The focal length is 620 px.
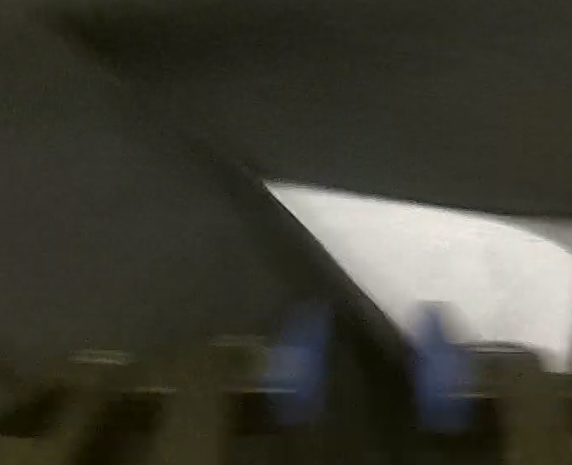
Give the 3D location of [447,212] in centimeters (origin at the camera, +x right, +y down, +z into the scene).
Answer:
(5.1, -0.6, 19.4)

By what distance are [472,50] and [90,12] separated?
0.140 m

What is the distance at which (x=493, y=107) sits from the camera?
7.90 inches

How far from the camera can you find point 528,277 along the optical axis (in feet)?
0.593

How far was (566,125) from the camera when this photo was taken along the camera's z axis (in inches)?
7.64

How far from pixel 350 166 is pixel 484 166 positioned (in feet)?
0.144

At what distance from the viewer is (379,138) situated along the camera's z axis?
0.204 m

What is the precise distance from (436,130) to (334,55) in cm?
4.4

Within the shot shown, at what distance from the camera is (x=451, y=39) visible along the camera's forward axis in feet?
0.677

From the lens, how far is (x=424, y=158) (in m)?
0.199

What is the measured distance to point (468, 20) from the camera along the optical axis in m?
0.206

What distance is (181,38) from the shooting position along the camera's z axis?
21.5 cm

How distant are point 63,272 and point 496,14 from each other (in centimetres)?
16.7

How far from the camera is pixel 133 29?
21.5 cm

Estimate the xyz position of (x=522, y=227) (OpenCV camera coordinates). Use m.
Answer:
(0.075, -0.001, 0.188)

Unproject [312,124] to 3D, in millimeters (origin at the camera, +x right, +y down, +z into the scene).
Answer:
(9, -37, 209)
